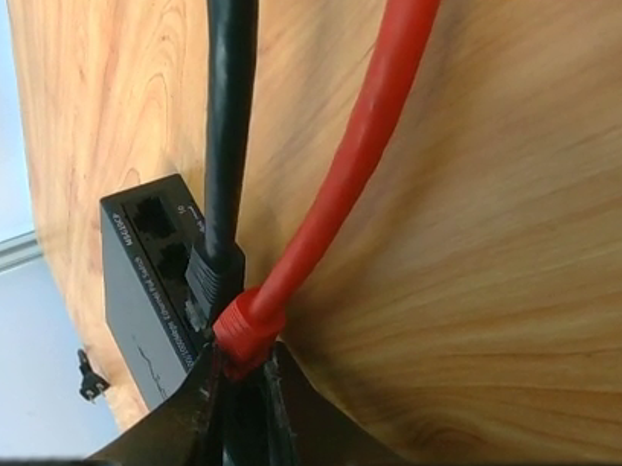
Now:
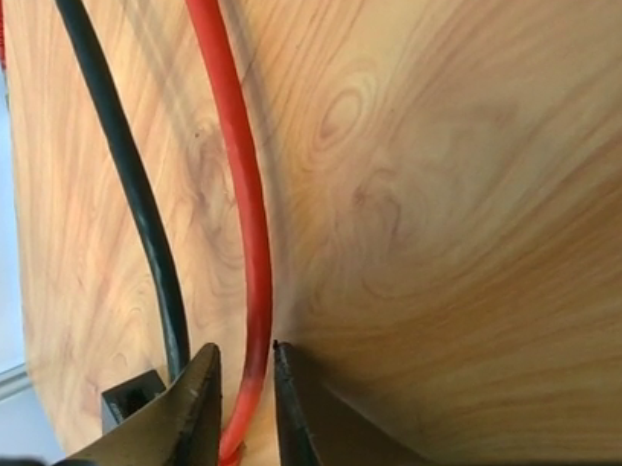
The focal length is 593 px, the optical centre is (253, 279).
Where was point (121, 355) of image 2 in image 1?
[133, 171]
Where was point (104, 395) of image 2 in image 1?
[105, 204]
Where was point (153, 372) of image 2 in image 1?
[175, 177]
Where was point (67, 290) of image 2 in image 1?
[68, 98]
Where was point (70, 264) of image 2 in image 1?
[69, 50]
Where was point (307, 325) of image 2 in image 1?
moved
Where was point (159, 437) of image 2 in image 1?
on the gripper
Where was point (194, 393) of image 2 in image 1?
on the gripper
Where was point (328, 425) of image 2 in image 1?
on the gripper
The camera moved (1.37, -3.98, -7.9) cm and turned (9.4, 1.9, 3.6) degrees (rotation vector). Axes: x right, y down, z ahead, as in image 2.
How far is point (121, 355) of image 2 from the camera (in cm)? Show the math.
Same point in image 1: (133, 171)
Lens distortion: small
Without the rotation = (133, 171) rotated by (-9.4, -1.9, -3.6) degrees = (111, 277)
Shift in y = 277 - 355 = -78 px
Pixels from centre = 277 - 279 = -2 px
Depth = (focal length × move down - pixels from centre × move ahead) / shift = (593 × (-3.98) - (-2) × (-7.9)) / (-78) = (-2360.14 - 15.8) / (-78) = -2375.94 / (-78) = 30.5 cm
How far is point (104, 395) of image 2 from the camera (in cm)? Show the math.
Same point in image 1: (105, 204)
Lens distortion: small
Without the rotation = (105, 204) rotated by (-9.4, -1.9, -3.6) degrees = (83, 311)
Shift in y = 311 - 395 = -84 px
Pixels from centre = 311 - 279 = 32 px
Depth = (focal length × move down - pixels from centre × move ahead) / shift = (593 × (-3.98) - 32 × (-7.9)) / (-84) = (-2360.14 - (-252.8)) / (-84) = -2107.34 / (-84) = 25.1 cm
